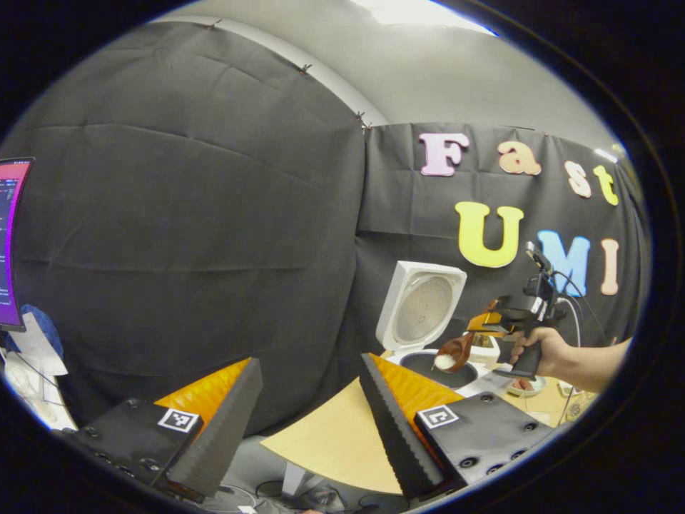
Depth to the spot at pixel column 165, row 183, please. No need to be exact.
42 centimetres or so.
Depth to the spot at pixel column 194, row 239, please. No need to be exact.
53 centimetres or so.
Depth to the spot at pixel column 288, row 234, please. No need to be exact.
88 centimetres or so.
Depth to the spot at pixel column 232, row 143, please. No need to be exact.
59 centimetres or so.
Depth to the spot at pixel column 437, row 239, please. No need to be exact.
111 centimetres or so.
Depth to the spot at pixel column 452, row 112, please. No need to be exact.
239 centimetres or so.
